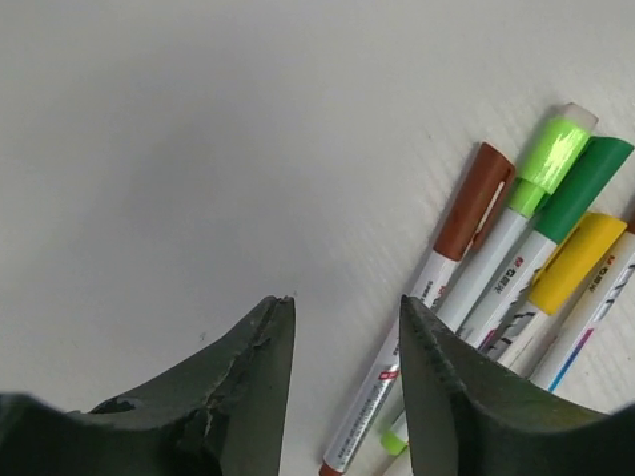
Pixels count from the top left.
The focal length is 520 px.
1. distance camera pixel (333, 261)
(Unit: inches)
roughly 7.7 in
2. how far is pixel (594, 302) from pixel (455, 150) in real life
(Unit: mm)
roughly 74 mm
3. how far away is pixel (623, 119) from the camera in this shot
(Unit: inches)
roughly 7.0 in
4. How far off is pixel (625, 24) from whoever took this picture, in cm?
roughly 17.4 cm
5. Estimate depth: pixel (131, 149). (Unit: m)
roughly 0.195 m
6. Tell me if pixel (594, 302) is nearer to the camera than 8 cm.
no
